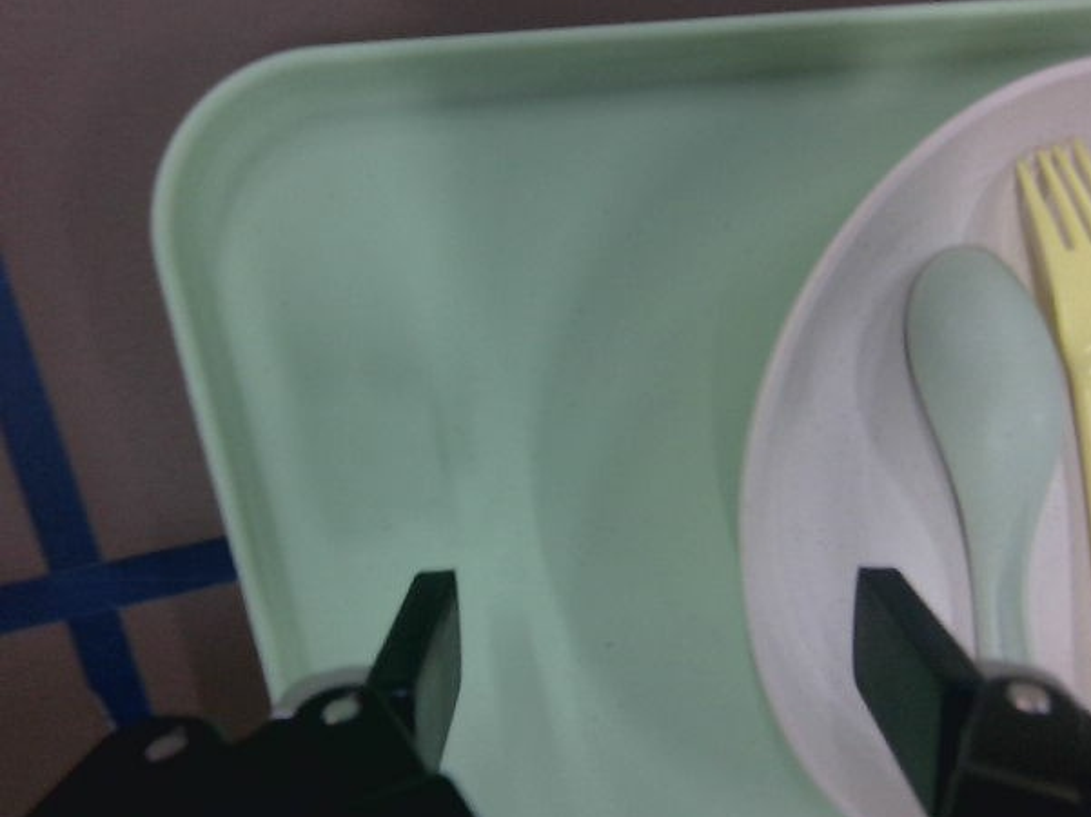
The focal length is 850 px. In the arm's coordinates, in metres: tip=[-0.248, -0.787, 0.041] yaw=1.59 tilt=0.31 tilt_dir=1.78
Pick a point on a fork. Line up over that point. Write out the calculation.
Fork: at (1086, 256)
Going straight down, the gripper lands at: (602, 551)
Gap right in the picture ≈ 0.113 m
Gap up in the picture ≈ 0.064 m
Picture right, in the arm's axes = (cos(yaw), sin(yaw)) = (cos(1.59), sin(1.59)) = (-0.019, 1.000)
Picture up, in the arm's axes = (-sin(yaw), cos(yaw)) = (-1.000, -0.019)
Move = gap right * picture right + gap up * picture up = 0.113 * (-0.019, 1.000) + 0.064 * (-1.000, -0.019) = (-0.066, 0.112) m
Goal = tip + move = (-0.248, -0.787) + (-0.066, 0.112) = (-0.314, -0.675) m
Length of the move = sqrt((-0.066)^2 + 0.112^2) = 0.130 m
Lined up to begin with (within 0.02 m)? 0.130 >= 0.02, so no
